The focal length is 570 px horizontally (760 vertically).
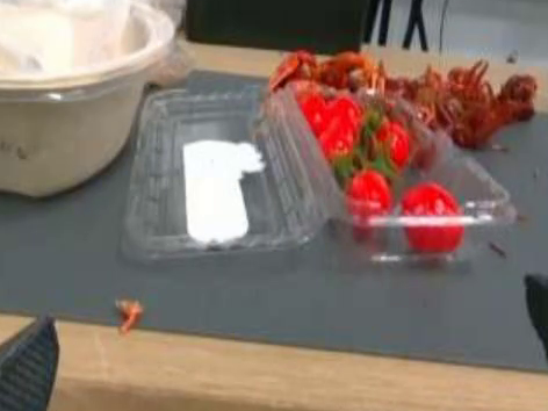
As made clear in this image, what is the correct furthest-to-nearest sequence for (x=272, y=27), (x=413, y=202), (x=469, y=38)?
1. (x=469, y=38)
2. (x=272, y=27)
3. (x=413, y=202)

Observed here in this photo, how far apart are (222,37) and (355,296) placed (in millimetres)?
492

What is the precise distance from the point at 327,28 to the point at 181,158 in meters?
0.401

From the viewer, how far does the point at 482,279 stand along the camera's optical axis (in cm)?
30.3

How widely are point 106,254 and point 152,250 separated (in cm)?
2.7

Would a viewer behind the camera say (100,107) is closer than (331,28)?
Yes

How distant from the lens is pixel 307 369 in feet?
0.749

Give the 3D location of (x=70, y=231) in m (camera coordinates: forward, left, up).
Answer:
(0.295, 0.109, -0.011)

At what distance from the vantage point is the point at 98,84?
11.21 inches

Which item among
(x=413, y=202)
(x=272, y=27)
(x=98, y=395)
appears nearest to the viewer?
(x=98, y=395)

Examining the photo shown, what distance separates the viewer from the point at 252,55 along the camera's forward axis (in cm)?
69.5

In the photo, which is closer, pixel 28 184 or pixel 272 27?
pixel 28 184

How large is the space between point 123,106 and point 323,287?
147mm

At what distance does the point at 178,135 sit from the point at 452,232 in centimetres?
20.2

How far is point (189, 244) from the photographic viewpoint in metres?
0.279

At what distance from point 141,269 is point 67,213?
0.067 metres

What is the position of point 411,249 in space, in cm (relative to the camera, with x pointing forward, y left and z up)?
(30.4, -7.2, -1.8)

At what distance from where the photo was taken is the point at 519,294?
0.294 metres

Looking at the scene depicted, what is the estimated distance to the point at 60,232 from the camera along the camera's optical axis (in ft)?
0.965

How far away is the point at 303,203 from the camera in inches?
12.24

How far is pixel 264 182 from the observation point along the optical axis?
35.7 cm

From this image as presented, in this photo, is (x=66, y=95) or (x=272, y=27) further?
(x=272, y=27)

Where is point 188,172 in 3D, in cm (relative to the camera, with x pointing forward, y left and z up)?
(35.9, 5.5, 1.5)
